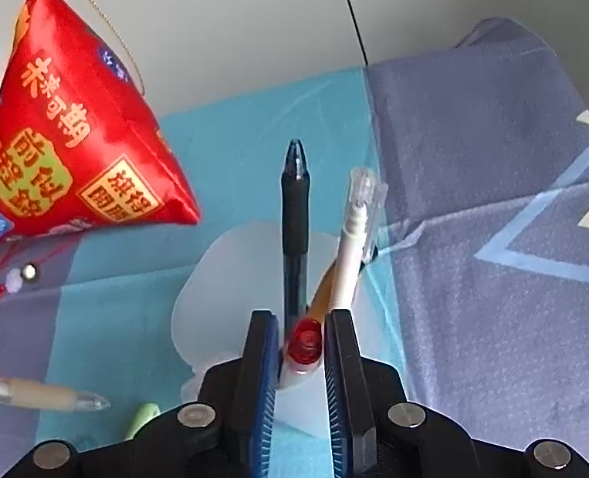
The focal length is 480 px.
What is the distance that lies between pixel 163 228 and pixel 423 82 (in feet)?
0.76

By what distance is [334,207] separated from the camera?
0.31 m

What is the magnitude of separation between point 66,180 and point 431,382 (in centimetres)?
26.2

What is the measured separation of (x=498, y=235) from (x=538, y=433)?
11.6 cm

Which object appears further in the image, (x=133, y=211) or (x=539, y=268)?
(x=133, y=211)

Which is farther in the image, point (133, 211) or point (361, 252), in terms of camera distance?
point (133, 211)

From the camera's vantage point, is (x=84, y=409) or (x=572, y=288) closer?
(x=572, y=288)

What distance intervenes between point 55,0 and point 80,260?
0.20 m

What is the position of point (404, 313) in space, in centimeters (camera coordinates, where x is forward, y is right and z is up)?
(25.4, 6.0, -4.1)

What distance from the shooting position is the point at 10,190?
0.975ft

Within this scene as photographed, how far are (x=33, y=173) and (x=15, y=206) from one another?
0.111ft

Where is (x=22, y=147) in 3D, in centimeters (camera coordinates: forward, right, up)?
(28.5, -18.8, 5.9)

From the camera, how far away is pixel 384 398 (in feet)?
0.29

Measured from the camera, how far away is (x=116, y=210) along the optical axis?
0.32 metres

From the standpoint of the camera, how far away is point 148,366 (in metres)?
0.29

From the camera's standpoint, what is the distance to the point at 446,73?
350mm

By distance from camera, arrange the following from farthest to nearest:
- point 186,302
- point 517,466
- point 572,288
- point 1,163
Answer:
point 1,163, point 572,288, point 186,302, point 517,466

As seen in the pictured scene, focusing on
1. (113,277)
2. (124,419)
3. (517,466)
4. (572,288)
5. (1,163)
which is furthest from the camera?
(113,277)

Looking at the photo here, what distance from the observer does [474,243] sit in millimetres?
261

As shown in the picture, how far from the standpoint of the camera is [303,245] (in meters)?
0.18

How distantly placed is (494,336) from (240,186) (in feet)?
0.69

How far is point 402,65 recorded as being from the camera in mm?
371

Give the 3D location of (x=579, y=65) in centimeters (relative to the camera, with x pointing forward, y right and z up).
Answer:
(58.0, 42.4, 25.0)
